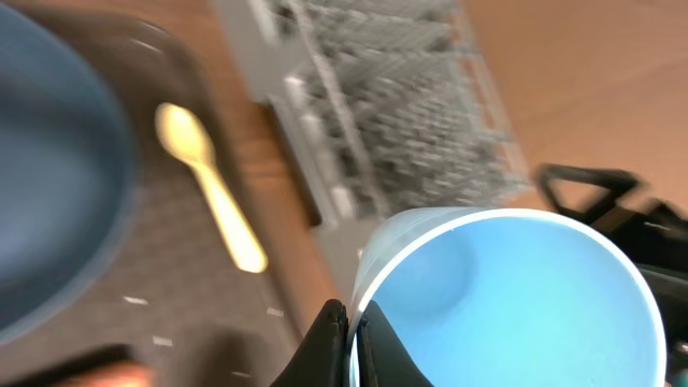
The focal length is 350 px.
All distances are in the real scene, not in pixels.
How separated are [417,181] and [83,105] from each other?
43.6 cm

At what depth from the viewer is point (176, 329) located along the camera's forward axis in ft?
0.866

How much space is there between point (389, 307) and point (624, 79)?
0.794 m

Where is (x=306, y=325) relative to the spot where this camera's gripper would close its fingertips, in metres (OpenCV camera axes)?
(-0.040, 0.100, 0.261)

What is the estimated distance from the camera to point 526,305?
117mm

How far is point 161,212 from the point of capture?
27.7 cm

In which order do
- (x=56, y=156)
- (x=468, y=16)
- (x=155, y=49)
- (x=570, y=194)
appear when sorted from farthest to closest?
1. (x=468, y=16)
2. (x=155, y=49)
3. (x=570, y=194)
4. (x=56, y=156)

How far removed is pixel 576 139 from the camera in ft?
2.470

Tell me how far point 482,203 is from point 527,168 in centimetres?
27.9

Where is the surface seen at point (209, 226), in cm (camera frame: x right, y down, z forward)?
(-12.0, 2.8, 30.3)

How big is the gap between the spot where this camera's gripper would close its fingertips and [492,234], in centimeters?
6.3

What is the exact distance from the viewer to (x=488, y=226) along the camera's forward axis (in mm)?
123

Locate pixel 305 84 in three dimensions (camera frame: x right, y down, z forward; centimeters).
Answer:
(-4.0, -10.7, 34.0)

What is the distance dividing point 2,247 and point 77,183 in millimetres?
52

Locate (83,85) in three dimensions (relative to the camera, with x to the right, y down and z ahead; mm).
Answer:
(-169, -70, 222)

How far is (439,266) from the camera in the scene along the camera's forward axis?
152mm

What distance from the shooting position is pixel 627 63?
66.9 centimetres

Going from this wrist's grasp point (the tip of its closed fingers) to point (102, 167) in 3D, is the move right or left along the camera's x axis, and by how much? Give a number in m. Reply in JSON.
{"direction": "left", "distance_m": 0.159}

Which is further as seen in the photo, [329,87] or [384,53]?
[384,53]

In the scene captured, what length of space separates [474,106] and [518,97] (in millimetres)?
181

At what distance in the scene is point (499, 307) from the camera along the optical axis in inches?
4.99

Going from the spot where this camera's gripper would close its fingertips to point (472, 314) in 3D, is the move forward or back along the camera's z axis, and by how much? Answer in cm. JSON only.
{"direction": "forward", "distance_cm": 4.1}

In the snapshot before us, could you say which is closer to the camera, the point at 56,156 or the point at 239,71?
the point at 56,156

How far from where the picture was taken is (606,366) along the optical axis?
3.71 inches

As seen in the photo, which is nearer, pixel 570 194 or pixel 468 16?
pixel 570 194

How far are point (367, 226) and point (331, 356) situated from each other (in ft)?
0.908

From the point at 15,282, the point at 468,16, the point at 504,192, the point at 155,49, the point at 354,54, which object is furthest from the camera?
the point at 468,16
